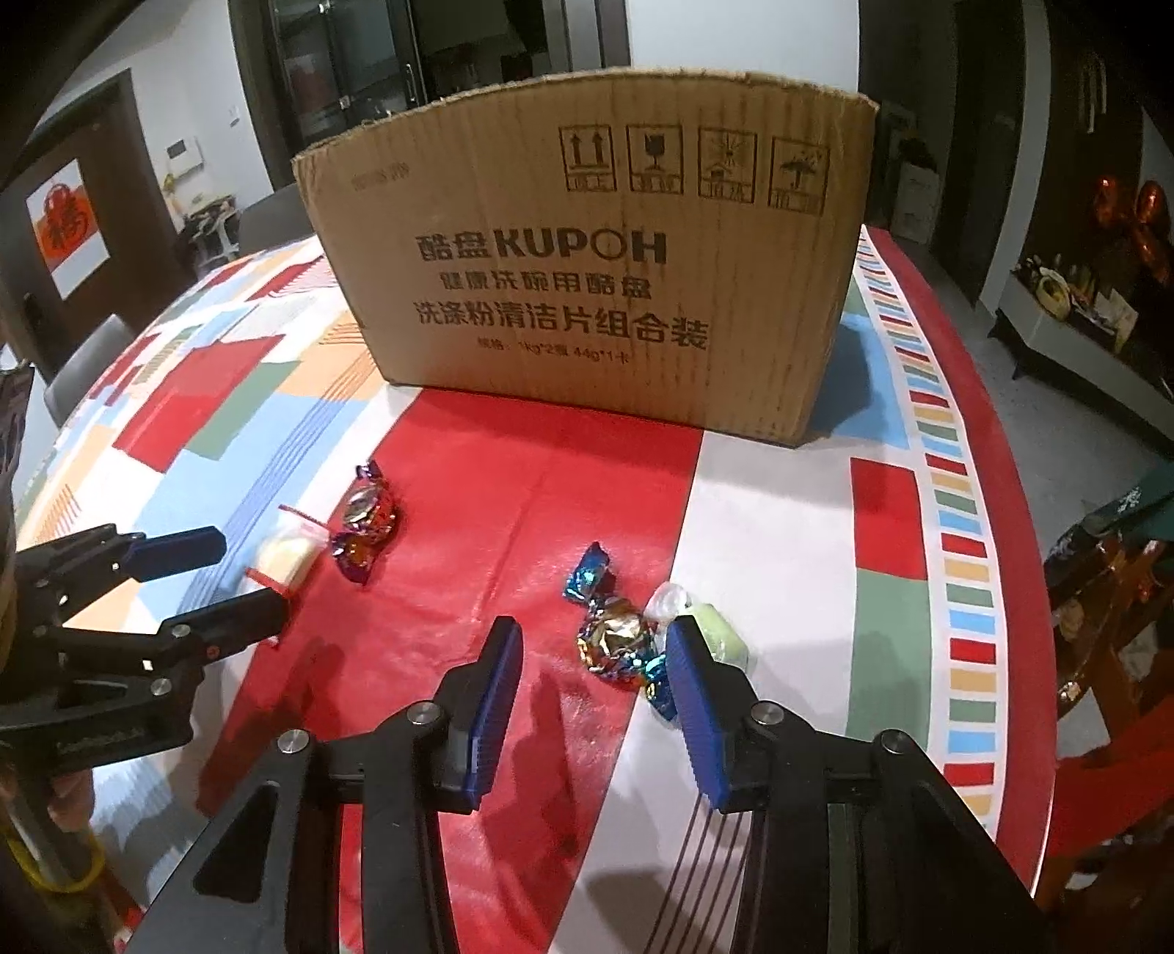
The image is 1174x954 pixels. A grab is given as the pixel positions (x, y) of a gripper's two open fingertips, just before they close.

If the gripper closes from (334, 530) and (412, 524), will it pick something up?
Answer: Yes

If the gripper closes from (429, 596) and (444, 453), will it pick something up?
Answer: No

